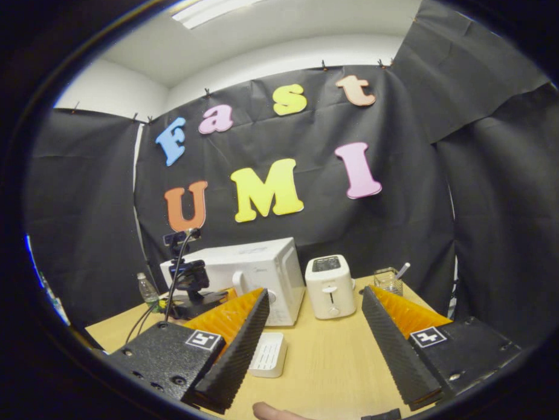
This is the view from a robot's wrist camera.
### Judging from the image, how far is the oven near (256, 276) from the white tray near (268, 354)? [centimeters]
About 22.5 centimeters, straight-line.

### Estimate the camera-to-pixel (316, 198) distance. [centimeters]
It's about 88.9 centimeters away.

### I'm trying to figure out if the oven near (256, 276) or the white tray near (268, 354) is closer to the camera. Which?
The white tray.

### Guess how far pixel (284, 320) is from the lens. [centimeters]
I'd say 45.1 centimeters.

